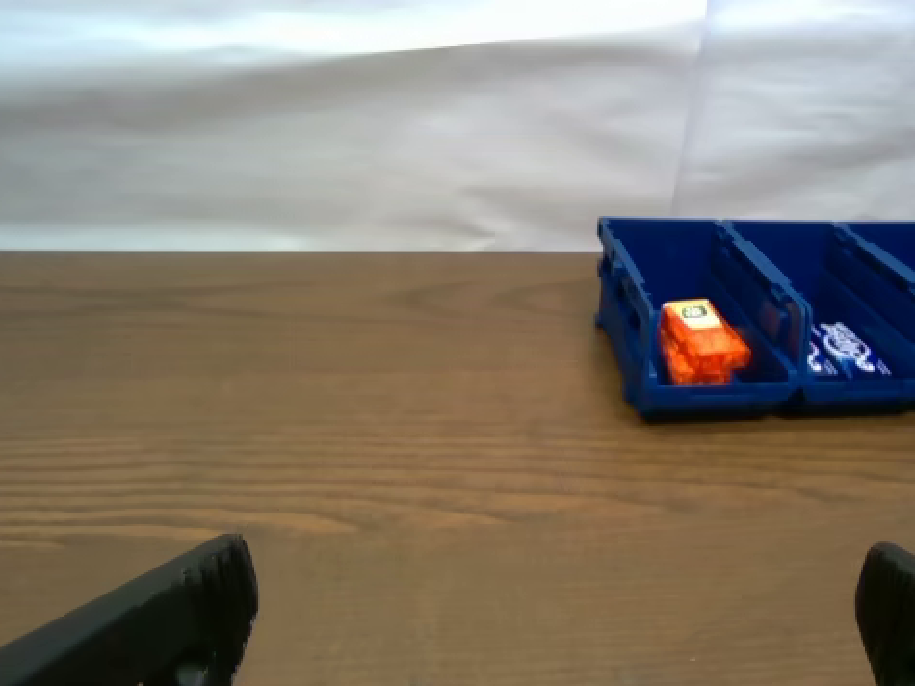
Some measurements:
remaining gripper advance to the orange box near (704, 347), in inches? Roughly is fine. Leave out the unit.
11
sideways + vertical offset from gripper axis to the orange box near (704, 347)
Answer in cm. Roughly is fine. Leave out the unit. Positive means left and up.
-8, -10
